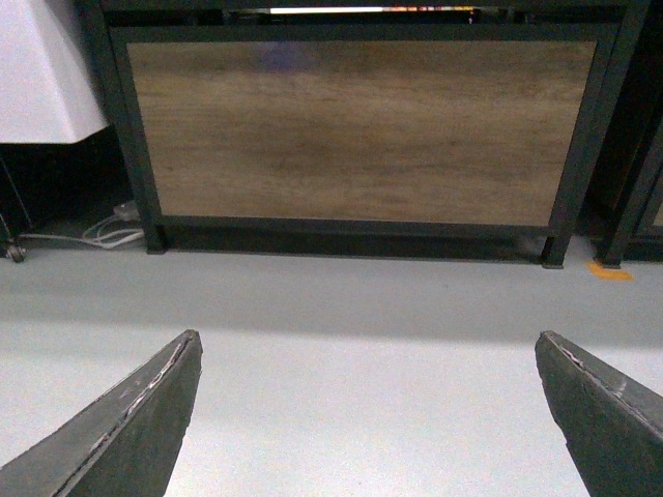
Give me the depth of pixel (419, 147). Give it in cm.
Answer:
93.1 centimeters
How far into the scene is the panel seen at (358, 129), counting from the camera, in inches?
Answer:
36.2 inches
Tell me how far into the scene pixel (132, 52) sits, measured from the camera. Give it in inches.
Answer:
34.3 inches
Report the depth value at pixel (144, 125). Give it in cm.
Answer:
95.6 centimeters
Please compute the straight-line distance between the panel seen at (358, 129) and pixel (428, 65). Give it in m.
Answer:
0.192 meters
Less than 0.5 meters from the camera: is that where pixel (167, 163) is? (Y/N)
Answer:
N
